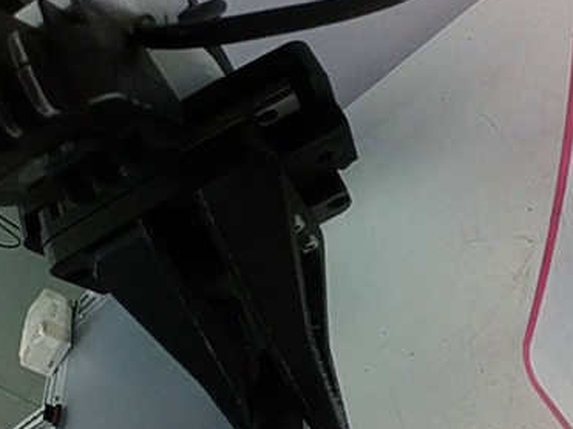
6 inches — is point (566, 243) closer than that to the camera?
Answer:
No.
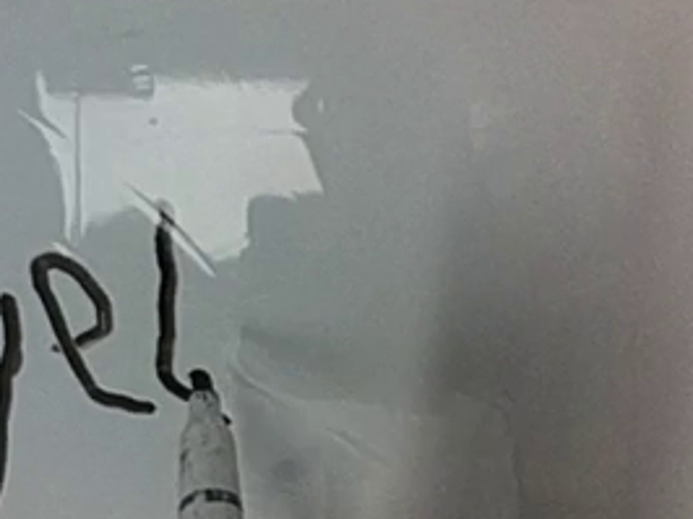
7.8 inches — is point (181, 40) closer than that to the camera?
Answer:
Yes.
